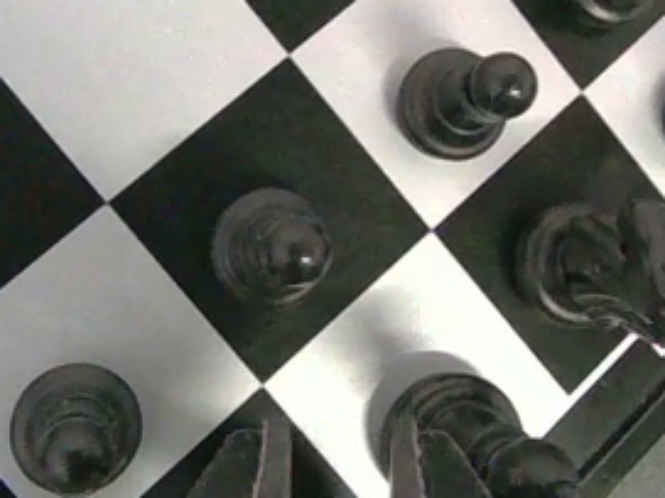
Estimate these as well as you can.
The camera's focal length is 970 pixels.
<question>Say whether the spot at pixel 280,479 sits closer to the lens than the spot at pixel 160,396 does. Write 1 for yes and 0 for no.</question>
<answer>1</answer>
<question>Measure the spot at pixel 293,114 to the spot at pixel 160,396, straight line. I need it in centimeters. Round it.</question>
<answer>4 cm</answer>
<question>Would you say the spot at pixel 293,114 sits under 9 cm away from the camera? Write 1 for yes and 0 for no.</question>
<answer>0</answer>
<question>How far is the spot at pixel 315,293 from me, looking through this camera in centimeters? Round it.</question>
<answer>13 cm</answer>
<question>Looking at this photo, what's the depth of the spot at pixel 649,275 in centimeters? Round it.</question>
<answer>11 cm</answer>
<question>Depth of the spot at pixel 143,42 from the viewer in centimeters? Round it.</question>
<answer>13 cm</answer>
<question>Distance of the spot at pixel 320,452 from the lens in centimeters? Round it.</question>
<answer>13 cm</answer>
